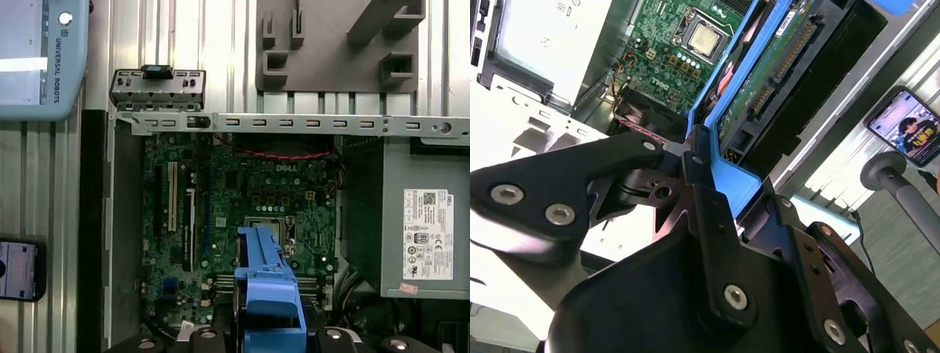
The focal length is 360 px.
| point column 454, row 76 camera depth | 45.0 centimeters |
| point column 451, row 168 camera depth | 30.0 centimeters |
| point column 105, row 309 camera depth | 31.0 centimeters |
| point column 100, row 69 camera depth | 47.3 centimeters |
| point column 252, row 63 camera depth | 46.4 centimeters |
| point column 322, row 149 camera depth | 43.9 centimeters |
